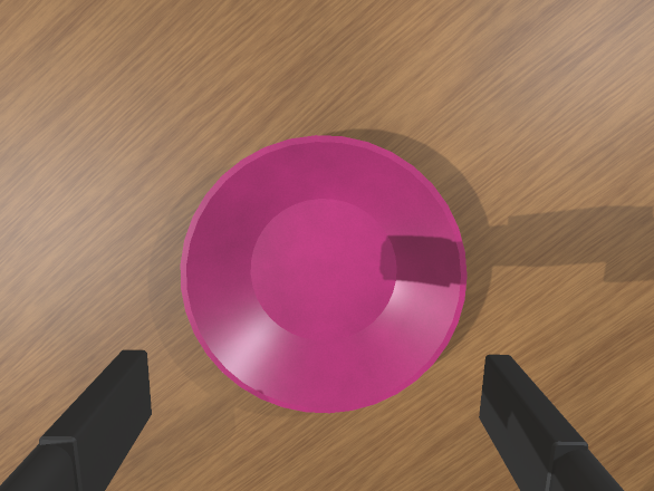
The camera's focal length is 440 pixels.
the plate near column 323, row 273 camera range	23.9 centimeters
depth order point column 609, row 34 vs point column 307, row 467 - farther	point column 307, row 467
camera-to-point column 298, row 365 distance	24.1 centimeters
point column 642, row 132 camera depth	22.8 centimeters
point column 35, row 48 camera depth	22.2 centimeters
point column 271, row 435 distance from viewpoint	26.2 centimeters
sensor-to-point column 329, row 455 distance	26.4 centimeters
